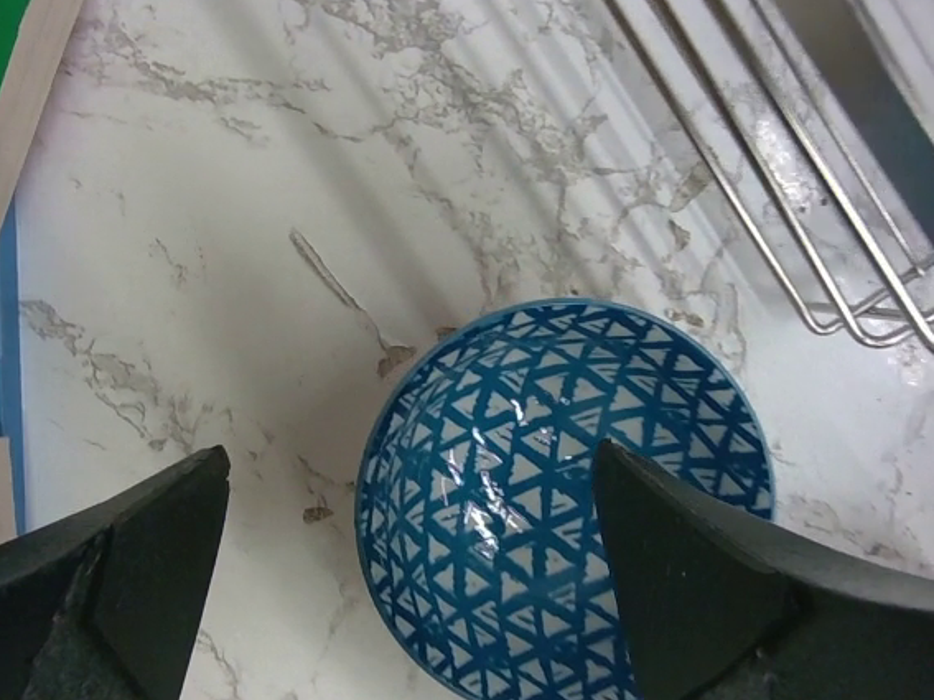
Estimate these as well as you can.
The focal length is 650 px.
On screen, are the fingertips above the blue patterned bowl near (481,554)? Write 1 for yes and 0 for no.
1.
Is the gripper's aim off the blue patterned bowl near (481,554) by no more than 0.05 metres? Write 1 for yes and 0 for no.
0
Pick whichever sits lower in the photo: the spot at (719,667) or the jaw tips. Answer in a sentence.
In the photo, the spot at (719,667) appears lower than the jaw tips.
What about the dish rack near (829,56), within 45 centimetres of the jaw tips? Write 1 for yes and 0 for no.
1
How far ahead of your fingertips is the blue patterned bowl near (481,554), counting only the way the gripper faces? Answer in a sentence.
The fingertips would draw even with the blue patterned bowl near (481,554) after a forward move of 0.013 metres.
